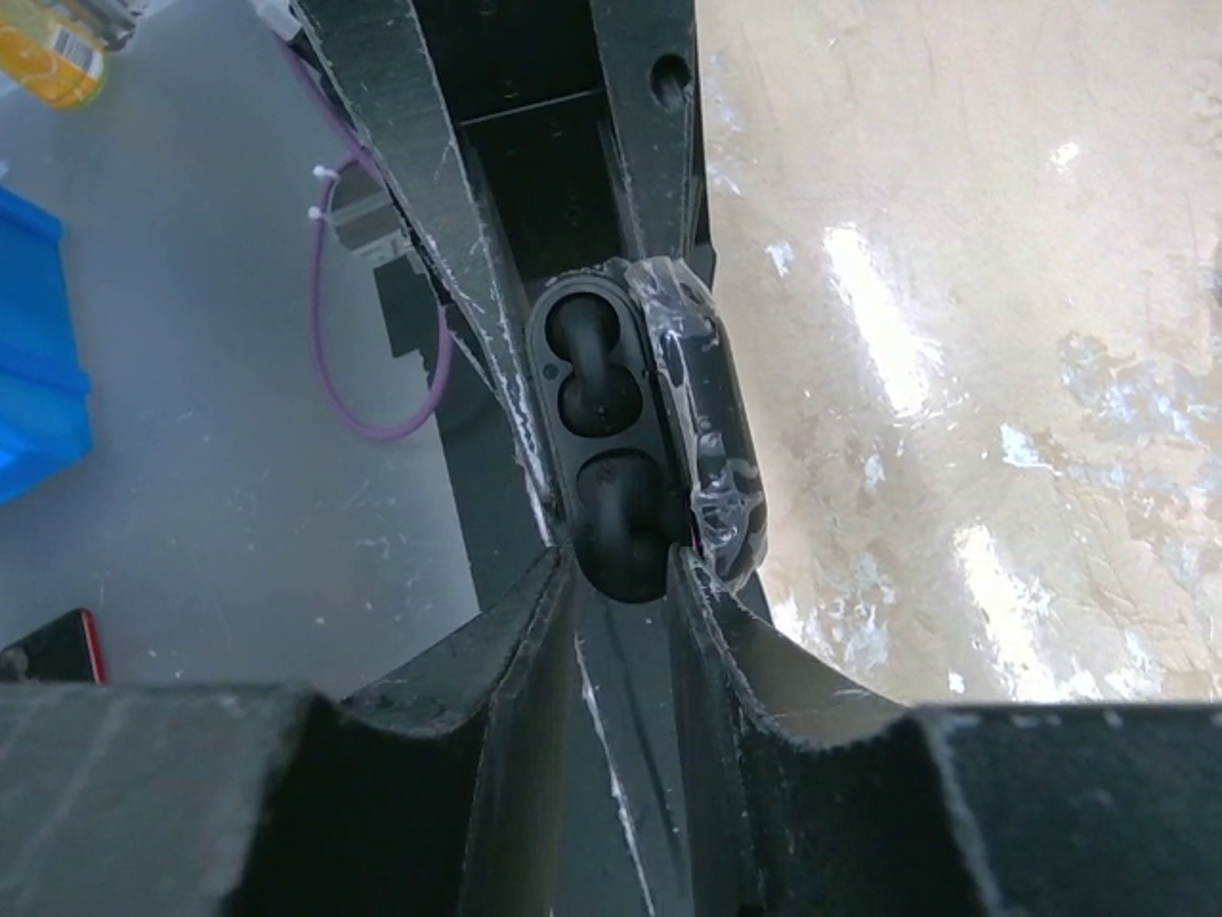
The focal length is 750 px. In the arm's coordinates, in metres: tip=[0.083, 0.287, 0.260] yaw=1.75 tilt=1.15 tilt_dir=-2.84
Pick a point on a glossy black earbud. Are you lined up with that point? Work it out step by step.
Glossy black earbud: pixel (615, 501)
Where the gripper would land, going straight down: (619, 560)
Gap right in the picture ~ 0.001 m
Gap up in the picture ~ 0.011 m
Picture right, in the arm's axes = (cos(yaw), sin(yaw)) = (cos(1.75), sin(1.75)) = (-0.178, 0.984)
Picture up, in the arm's axes = (-sin(yaw), cos(yaw)) = (-0.984, -0.178)
Move = gap right * picture right + gap up * picture up = 0.001 * (-0.178, 0.984) + 0.011 * (-0.984, -0.178) = (-0.011, -0.001) m
Goal = tip + move = (0.083, 0.287) + (-0.011, -0.001) = (0.072, 0.286) m
Distance to move = sqrt((-0.011)**2 + (-0.001)**2) = 0.011 m
Lined up (within 0.02 m)? 0.011 < 0.02, so yes
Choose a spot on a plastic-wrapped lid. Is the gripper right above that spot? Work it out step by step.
Plastic-wrapped lid: pixel (699, 436)
Where the gripper would land, going straight down: (619, 560)
Gap right in the picture ~ 0.020 m
Gap up in the picture ~ 0.019 m
Picture right, in the arm's axes = (cos(yaw), sin(yaw)) = (cos(1.75), sin(1.75)) = (-0.178, 0.984)
Picture up, in the arm's axes = (-sin(yaw), cos(yaw)) = (-0.984, -0.178)
Move = gap right * picture right + gap up * picture up = 0.020 * (-0.178, 0.984) + 0.019 * (-0.984, -0.178) = (-0.022, 0.016) m
Goal = tip + move = (0.083, 0.287) + (-0.022, 0.016) = (0.061, 0.303) m
Distance to move = sqrt((-0.022)**2 + 0.016**2) = 0.027 m
Lined up (within 0.02 m)? 0.027 >= 0.02, so no
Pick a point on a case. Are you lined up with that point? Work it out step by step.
Case: pixel (550, 411)
Where the gripper would land, going straight down: (619, 560)
Gap right in the picture ~ -0.011 m
Gap up in the picture ~ 0.028 m
Picture right, in the arm's axes = (cos(yaw), sin(yaw)) = (cos(1.75), sin(1.75)) = (-0.178, 0.984)
Picture up, in the arm's axes = (-sin(yaw), cos(yaw)) = (-0.984, -0.178)
Move = gap right * picture right + gap up * picture up = -0.011 * (-0.178, 0.984) + 0.028 * (-0.984, -0.178) = (-0.026, -0.016) m
Goal = tip + move = (0.083, 0.287) + (-0.026, -0.016) = (0.057, 0.271) m
Distance to move = sqrt((-0.026)**2 + (-0.016)**2) = 0.031 m
Lined up (within 0.02 m)? 0.031 >= 0.02, so no
